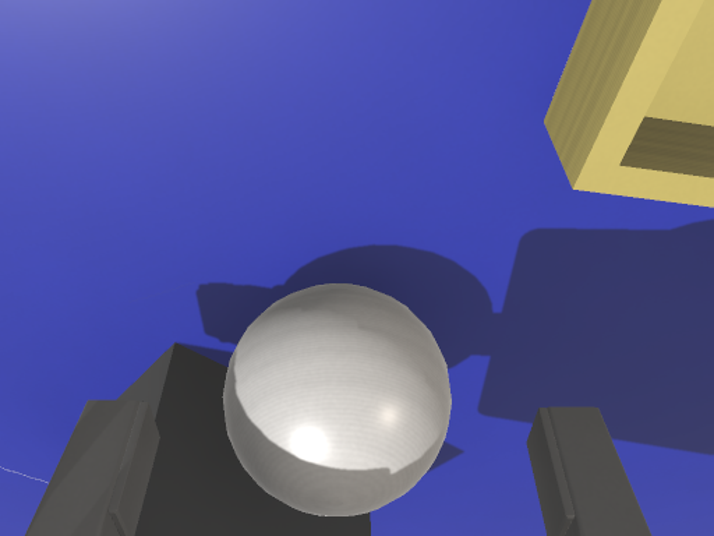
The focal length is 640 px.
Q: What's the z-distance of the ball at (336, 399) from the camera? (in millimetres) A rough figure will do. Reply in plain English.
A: Around 102 millimeters.
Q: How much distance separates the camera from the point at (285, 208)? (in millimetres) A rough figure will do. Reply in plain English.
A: Roughly 119 millimeters.
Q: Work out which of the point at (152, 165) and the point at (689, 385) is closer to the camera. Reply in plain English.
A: Looks like the point at (152, 165).
